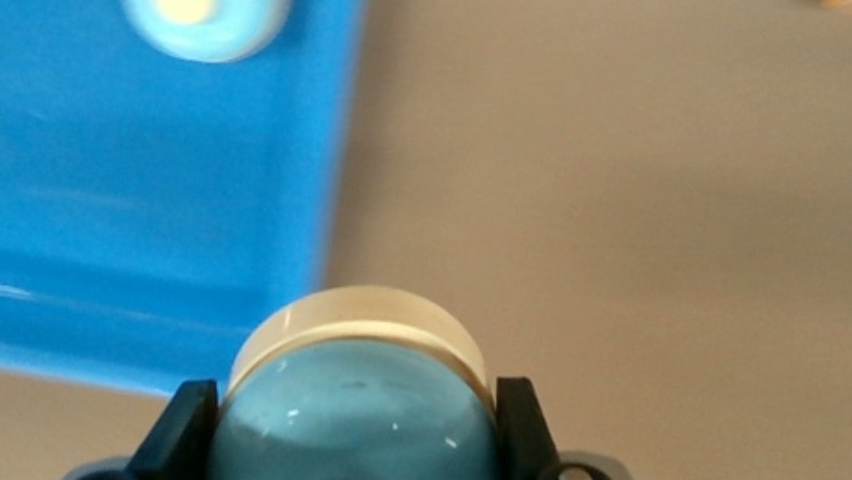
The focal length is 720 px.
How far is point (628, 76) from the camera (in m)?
0.318
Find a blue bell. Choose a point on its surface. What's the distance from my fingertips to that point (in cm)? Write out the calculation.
Where the fingertips would meet: pixel (355, 408), depth ≈ 16.4 cm
Blue bell: pixel (352, 456), depth ≈ 12.2 cm
Forward = object depth - fingertip depth = 12.2 - 16.4 = -4.2 cm
Right of the fingertips ≈ 0.2 cm
Down from the fingertips ≈ -0.7 cm
Total distance = √(forward² + right² + down²) = √((-4.2)² + 0.2² + (-0.7)²) = 4.3 cm
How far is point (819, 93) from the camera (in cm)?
31.8
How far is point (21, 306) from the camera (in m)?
0.362
